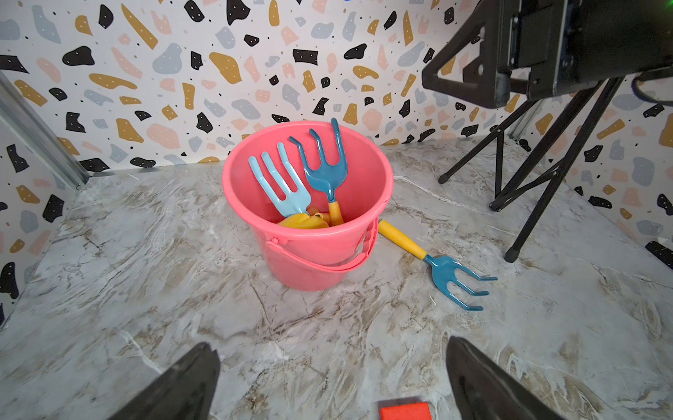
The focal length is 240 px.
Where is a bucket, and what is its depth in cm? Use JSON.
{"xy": [309, 257], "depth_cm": 27.0}
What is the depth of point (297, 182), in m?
0.37
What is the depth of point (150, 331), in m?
0.33
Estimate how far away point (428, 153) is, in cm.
64.3
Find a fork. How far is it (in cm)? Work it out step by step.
Location: (326, 178)
Edges: (308, 183), (347, 166)
Size in the image = √((347 − 308)² + (183 − 166)²) = 43 px
True size ≈ 6.6 cm
Distance from the camera = focal length × true size ÷ size in the image = 240 × 6.6 ÷ 43 = 36.8 cm
